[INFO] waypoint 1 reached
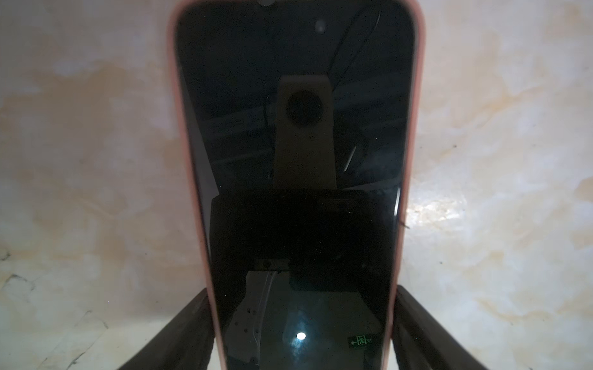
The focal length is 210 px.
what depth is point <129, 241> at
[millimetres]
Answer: 92
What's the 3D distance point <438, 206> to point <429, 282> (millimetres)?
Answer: 34
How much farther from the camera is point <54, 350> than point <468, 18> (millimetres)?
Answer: 45
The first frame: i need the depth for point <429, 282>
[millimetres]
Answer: 95
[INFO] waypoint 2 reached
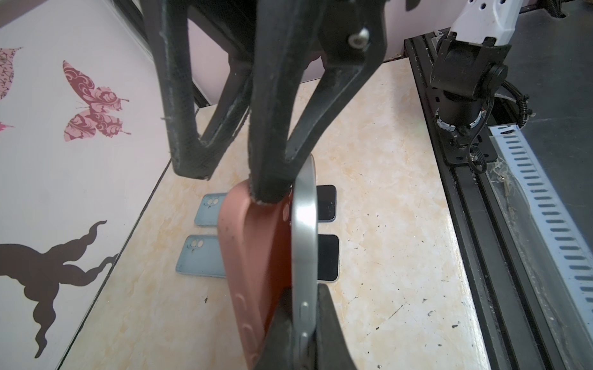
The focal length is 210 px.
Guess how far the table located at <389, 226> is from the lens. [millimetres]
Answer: 347
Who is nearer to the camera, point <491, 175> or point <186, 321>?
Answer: point <491, 175>
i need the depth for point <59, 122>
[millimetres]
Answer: 490
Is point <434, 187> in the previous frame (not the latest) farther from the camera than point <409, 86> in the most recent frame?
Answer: no
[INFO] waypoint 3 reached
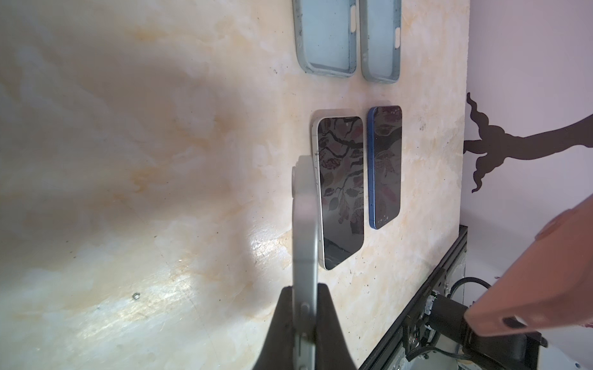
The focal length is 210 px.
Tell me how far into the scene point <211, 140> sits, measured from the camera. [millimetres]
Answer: 142
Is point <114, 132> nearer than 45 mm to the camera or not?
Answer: no
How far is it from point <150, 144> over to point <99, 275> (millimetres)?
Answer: 69
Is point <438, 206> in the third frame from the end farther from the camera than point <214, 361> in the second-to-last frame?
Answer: no
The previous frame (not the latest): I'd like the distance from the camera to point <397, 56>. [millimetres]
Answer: 610
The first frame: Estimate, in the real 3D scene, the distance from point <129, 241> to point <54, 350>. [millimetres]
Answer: 75
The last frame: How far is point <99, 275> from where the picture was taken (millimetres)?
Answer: 115
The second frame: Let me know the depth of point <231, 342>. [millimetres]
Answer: 345
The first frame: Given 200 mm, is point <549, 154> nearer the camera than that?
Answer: yes
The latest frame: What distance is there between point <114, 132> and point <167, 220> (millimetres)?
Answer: 52
